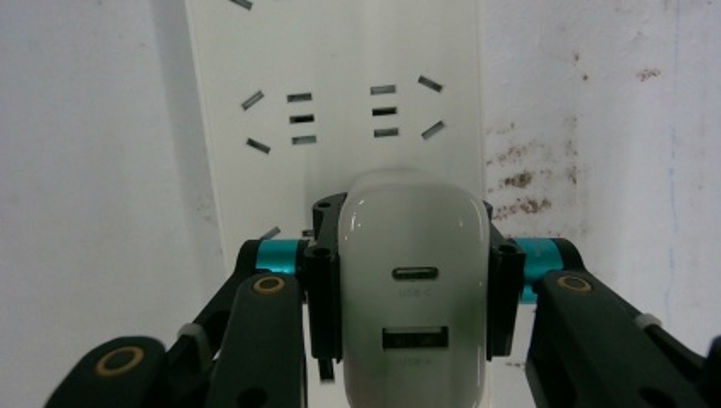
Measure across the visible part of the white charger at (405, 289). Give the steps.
True size: about 3.1 cm
Opposite edges: (340, 289), (485, 289)
Size in the image = 485 - 340 = 145 px
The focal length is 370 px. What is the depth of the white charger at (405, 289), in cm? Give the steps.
Distance from the camera = focal length * true size / size in the image = 370 * 3.1 / 145 = 7.9 cm
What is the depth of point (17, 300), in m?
0.150
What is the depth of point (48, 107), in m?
0.138
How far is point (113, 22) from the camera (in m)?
0.132
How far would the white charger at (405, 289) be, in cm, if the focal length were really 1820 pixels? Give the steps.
Distance from the camera = focal length * true size / size in the image = 1820 * 3.1 / 145 = 38.9 cm
